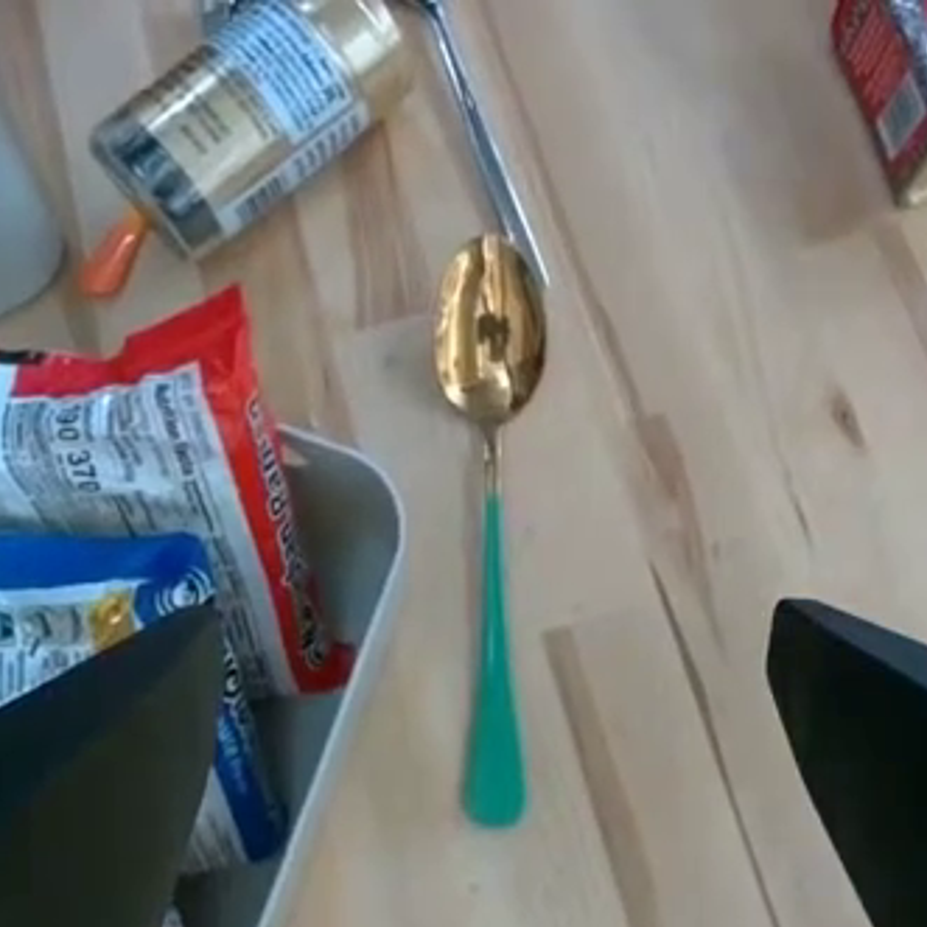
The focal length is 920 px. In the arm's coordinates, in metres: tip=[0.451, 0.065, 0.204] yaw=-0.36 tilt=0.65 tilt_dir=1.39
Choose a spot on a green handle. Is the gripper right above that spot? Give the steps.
Green handle: at (494, 673)
Where the gripper would land: (548, 722)
Gap right in the picture ≈ -0.018 m
Gap up in the picture ≈ 0.017 m
Picture right, in the arm's axes = (cos(yaw), sin(yaw)) = (cos(-0.36), sin(-0.36)) = (0.936, -0.352)
Picture up, in the arm's axes = (-sin(yaw), cos(yaw)) = (0.352, 0.936)
Move = gap right · picture right + gap up · picture up = -0.018 · (0.936, -0.352) + 0.017 · (0.352, 0.936) = (-0.011, 0.022) m
Target = tip + move = (0.451, 0.065) + (-0.011, 0.022) = (0.440, 0.087) m
Distance to move = √((-0.011)² + 0.022²) = 0.025 m
Lined up (within 0.02 m)? 0.025 ≥ 0.02, so no
